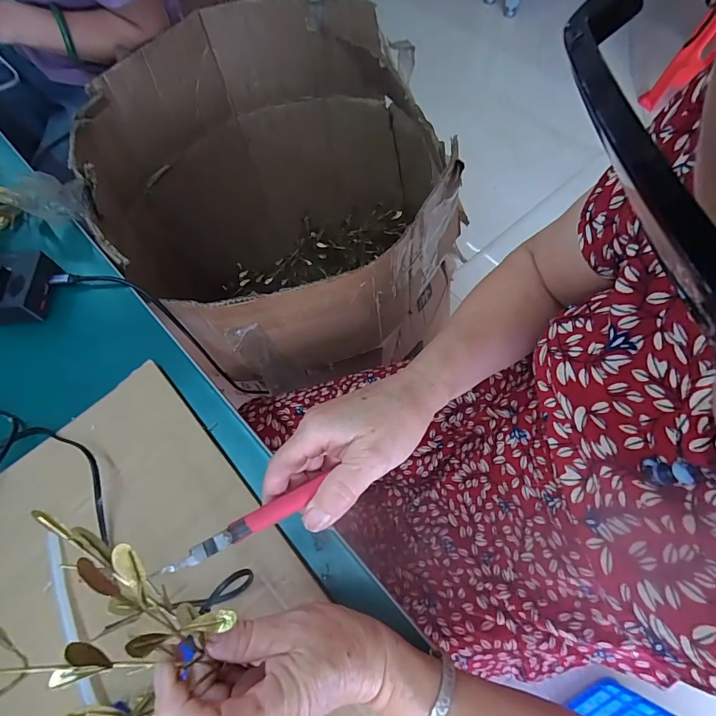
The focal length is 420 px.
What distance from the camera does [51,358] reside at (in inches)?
18.97

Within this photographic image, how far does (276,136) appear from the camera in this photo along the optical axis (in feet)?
3.417

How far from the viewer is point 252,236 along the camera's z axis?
119.7 centimetres

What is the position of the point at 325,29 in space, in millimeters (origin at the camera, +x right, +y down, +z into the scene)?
(-67, -677, 852)

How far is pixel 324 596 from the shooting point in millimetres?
323

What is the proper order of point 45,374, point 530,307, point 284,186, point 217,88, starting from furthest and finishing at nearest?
point 284,186 → point 217,88 → point 45,374 → point 530,307

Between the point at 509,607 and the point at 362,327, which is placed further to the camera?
the point at 362,327

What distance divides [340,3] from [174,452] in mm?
875

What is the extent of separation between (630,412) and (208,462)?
1.068 ft

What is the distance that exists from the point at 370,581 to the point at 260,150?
41.49 inches

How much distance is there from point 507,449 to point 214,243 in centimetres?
98.7

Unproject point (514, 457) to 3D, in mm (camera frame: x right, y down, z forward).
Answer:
(152, 96, 408)

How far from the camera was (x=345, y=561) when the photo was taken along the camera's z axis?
0.345m

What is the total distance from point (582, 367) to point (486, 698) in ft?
0.704

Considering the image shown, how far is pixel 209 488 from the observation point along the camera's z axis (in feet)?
1.203

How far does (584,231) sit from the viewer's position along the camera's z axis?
0.932 ft

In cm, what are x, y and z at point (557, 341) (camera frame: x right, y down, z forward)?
(13.4, -1.1, 28.1)

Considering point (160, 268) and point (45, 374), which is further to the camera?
point (160, 268)

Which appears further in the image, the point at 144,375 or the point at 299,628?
the point at 144,375

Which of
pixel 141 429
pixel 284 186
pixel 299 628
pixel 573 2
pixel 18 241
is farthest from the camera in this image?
pixel 573 2

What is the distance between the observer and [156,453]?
1.256 ft

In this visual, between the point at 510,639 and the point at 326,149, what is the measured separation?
3.477ft

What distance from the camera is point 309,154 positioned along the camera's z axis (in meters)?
1.072
